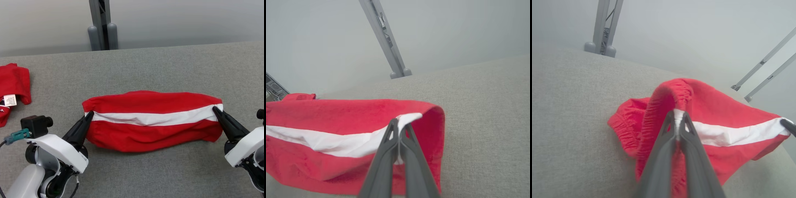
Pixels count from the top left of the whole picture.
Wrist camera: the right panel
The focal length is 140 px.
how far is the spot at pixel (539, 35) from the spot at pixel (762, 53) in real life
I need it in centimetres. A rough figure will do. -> 115 centimetres.
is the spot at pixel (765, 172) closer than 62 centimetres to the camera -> Yep.
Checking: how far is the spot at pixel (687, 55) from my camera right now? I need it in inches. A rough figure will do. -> 28 inches.
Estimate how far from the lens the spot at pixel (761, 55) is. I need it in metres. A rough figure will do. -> 0.86 metres.
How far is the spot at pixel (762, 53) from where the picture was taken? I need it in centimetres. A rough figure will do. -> 84 centimetres.
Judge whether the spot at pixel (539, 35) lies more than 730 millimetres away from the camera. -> Nope.
